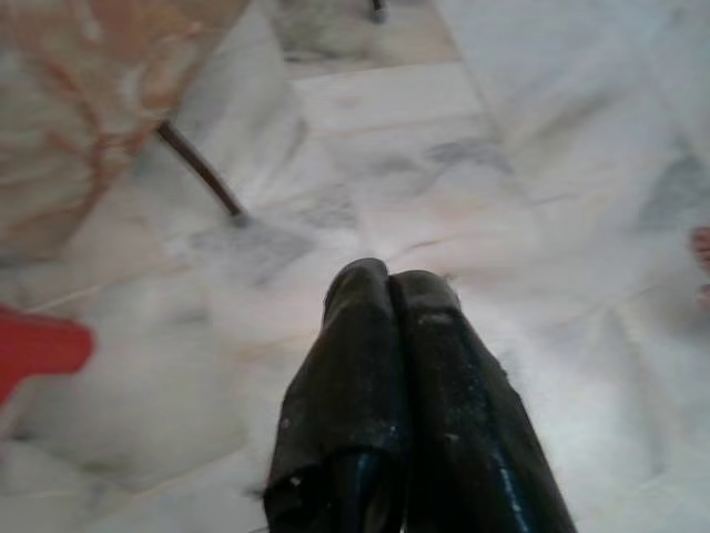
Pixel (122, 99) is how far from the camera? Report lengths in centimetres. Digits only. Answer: 42.3
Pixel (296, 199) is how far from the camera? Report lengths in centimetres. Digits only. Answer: 74.0
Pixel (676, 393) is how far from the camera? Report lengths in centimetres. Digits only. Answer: 69.7
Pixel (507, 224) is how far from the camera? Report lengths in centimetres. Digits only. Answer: 75.6
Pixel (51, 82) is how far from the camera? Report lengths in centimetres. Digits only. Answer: 35.4
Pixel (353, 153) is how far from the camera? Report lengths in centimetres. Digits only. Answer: 76.9
